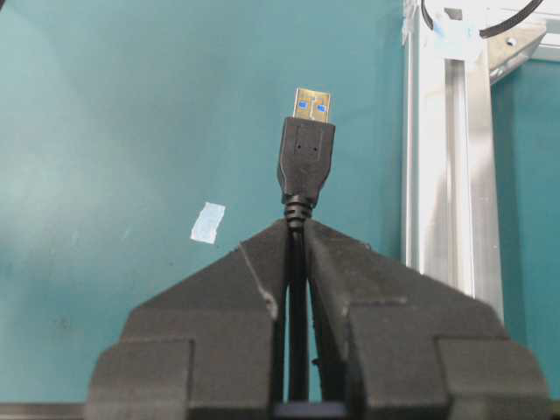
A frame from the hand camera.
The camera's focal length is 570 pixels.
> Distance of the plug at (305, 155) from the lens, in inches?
Roughly 6.4 in from the viewpoint.
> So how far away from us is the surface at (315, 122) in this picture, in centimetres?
It's 16.5 cm away.
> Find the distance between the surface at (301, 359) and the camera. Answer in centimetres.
The camera is 14.1 cm from the surface at (301, 359).
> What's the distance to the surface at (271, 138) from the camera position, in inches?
9.8 in.
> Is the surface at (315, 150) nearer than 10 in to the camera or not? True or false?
True.
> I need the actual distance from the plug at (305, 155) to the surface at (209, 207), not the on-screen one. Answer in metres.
They're about 0.081 m apart.
